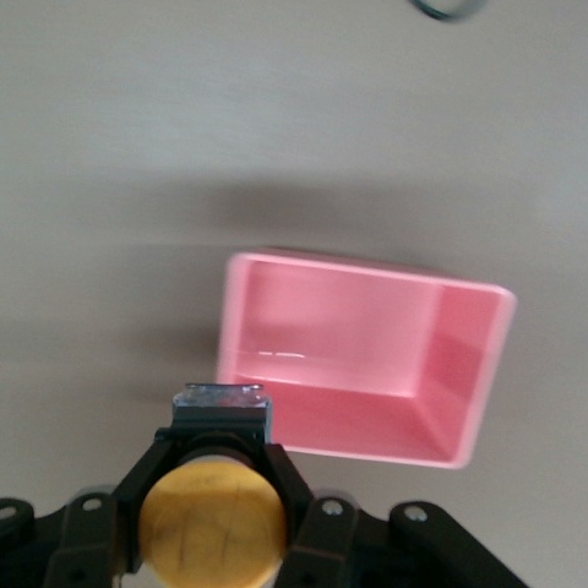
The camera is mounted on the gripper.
Measured along its longest side, the pink bin at column 374, row 358 is about 16 cm.
The pink bin at column 374, row 358 measures 11 cm across.
The camera sees the pink bin at column 374, row 358 at a depth of 33 cm.
The segment joining the pink bin at column 374, row 358 and the yellow button at column 213, row 517 has a length of 23 cm.
